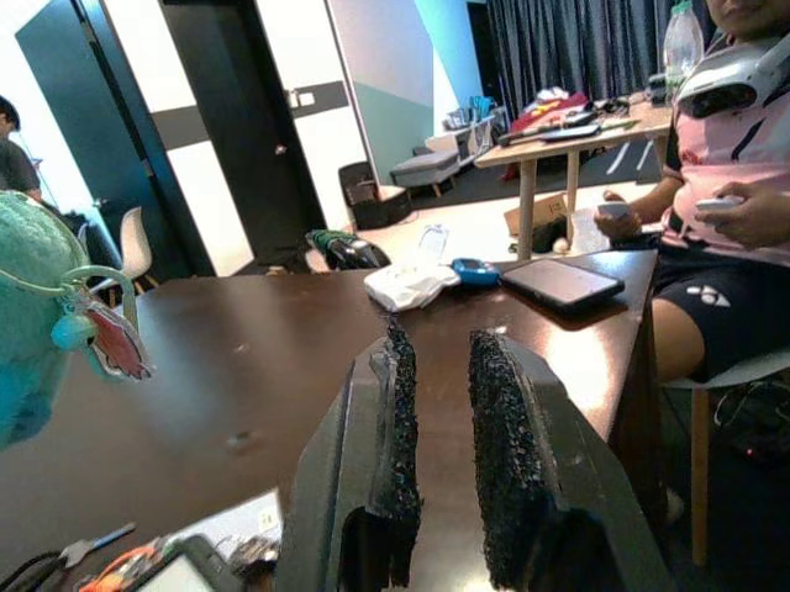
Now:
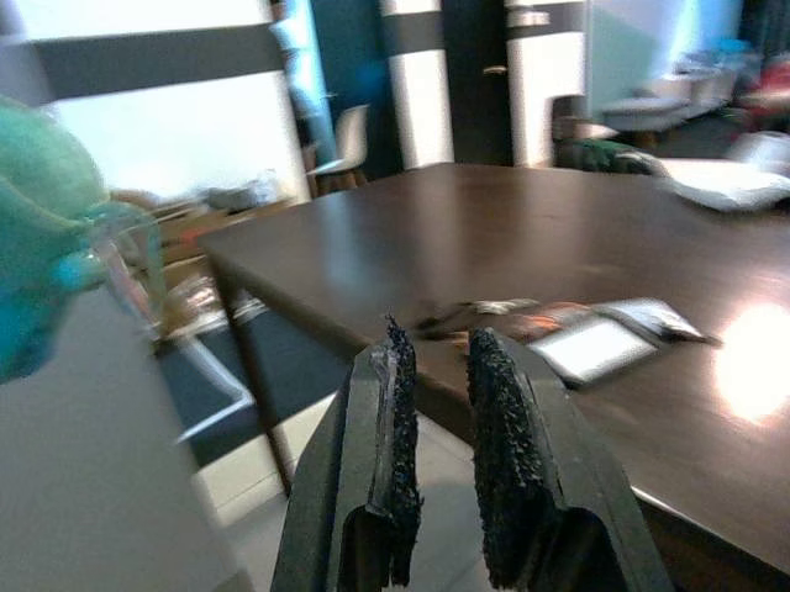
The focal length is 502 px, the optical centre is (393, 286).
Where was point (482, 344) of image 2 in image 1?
on the gripper
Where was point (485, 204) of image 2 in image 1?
[206, 331]
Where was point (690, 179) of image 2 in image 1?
[381, 277]
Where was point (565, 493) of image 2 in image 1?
on the gripper
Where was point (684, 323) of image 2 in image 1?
hidden
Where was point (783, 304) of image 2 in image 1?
hidden
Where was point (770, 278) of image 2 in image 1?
hidden
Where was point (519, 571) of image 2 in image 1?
on the gripper
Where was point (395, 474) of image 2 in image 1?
on the gripper
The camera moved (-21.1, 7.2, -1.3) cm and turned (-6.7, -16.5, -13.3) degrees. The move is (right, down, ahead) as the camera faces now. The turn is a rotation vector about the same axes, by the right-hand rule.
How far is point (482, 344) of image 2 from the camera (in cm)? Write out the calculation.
In image 1: it moves with the camera, so can't triangulate
Estimated depth ≈ 10.4 cm
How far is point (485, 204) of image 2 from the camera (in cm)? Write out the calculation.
In image 1: (206, 331)
Lens distortion: small
Corrected for the turn = (206, 331) rotated by (6.7, 16.5, 13.3) degrees = (359, 246)
Parallax in x = 359 - 485 = -126 px
Pixels from centre = 359 - 393 = -34 px
Depth = (focal length * move right - pixels from centre * move ahead) / parallax = (502 * (-21.1) - (-34) * (-1.3)) / (-126) = (-10592.2 - 44.2) / (-126) = -10636.4 / (-126) = 84.4 cm
